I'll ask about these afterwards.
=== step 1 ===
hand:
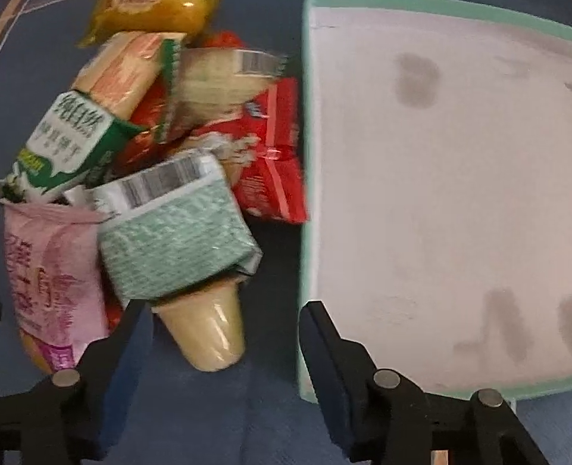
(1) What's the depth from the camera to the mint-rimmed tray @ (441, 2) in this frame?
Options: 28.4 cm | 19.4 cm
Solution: 19.4 cm
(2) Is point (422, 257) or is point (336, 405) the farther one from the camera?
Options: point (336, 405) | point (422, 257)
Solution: point (422, 257)
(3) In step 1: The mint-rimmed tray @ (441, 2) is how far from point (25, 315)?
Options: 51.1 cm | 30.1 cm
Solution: 30.1 cm
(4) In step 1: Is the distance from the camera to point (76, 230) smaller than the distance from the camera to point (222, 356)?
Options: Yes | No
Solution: Yes
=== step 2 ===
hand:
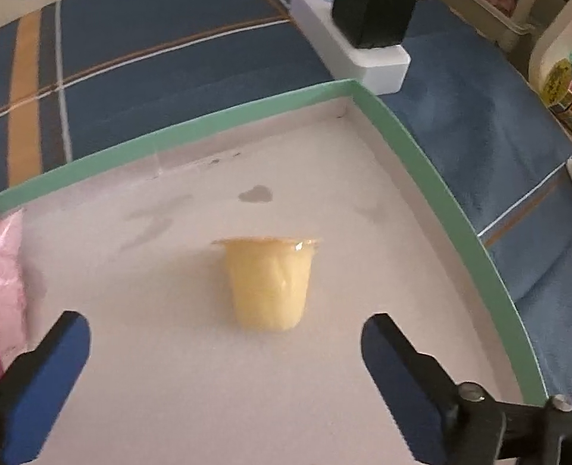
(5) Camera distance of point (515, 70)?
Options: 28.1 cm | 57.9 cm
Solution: 28.1 cm
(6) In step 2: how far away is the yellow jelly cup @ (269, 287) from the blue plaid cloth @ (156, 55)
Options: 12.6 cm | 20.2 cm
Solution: 20.2 cm
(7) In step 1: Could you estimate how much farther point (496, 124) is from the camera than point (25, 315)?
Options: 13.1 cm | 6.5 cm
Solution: 6.5 cm
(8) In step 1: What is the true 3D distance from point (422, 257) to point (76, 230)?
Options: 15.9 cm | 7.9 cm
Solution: 15.9 cm
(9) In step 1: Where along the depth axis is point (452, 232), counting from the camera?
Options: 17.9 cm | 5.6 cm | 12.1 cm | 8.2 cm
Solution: 17.9 cm
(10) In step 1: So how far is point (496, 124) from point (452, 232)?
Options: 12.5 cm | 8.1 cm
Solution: 8.1 cm
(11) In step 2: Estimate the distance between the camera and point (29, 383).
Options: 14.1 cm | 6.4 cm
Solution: 6.4 cm
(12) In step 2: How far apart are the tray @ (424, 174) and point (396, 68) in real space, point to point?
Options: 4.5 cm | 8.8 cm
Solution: 8.8 cm
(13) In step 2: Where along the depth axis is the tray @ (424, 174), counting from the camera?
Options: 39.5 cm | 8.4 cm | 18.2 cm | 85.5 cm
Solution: 18.2 cm
